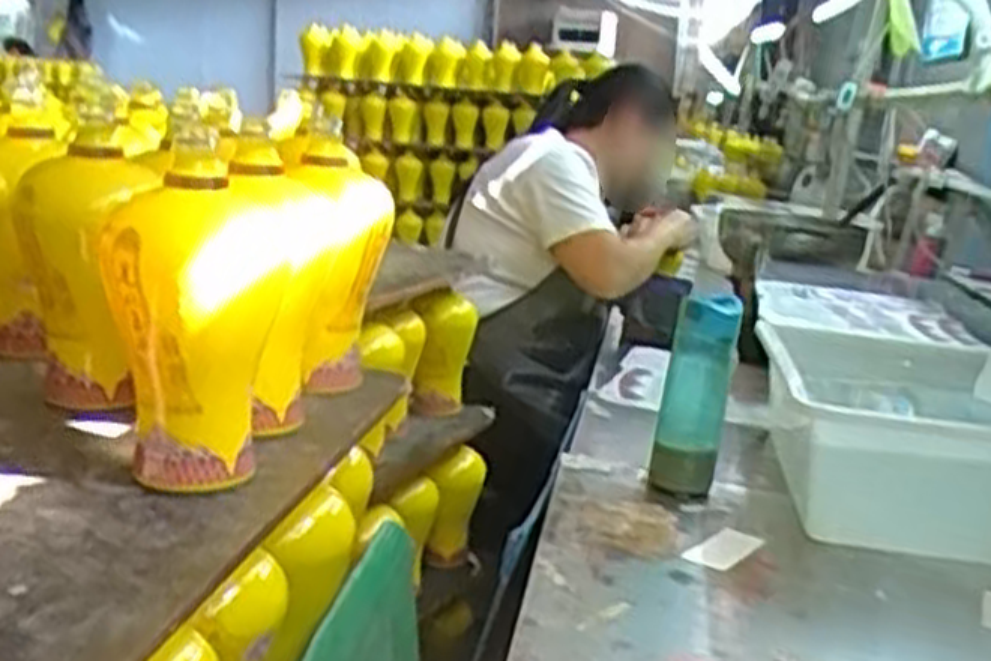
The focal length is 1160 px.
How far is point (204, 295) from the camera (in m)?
0.620
